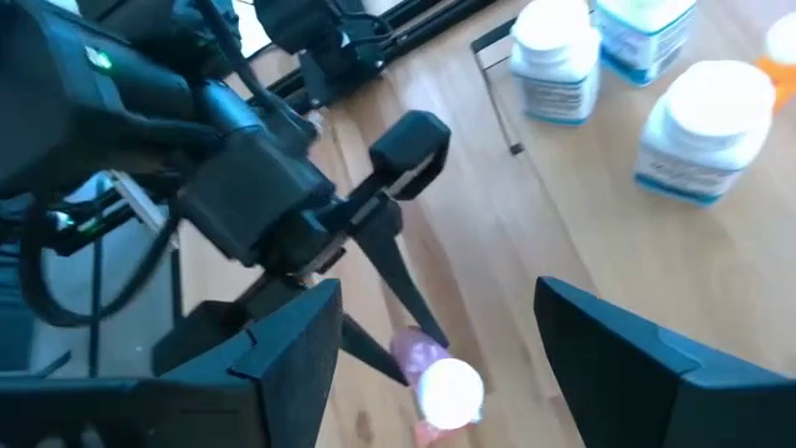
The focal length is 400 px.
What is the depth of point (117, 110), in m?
0.145
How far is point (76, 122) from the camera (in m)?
0.138
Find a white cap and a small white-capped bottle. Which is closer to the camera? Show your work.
White cap: at (452, 383), depth ≈ 15.4 cm
Small white-capped bottle: at (554, 61), depth ≈ 23.2 cm
Compare the depths: 15.4 < 23.2
Closer to the camera: white cap
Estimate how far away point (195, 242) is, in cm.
62.4
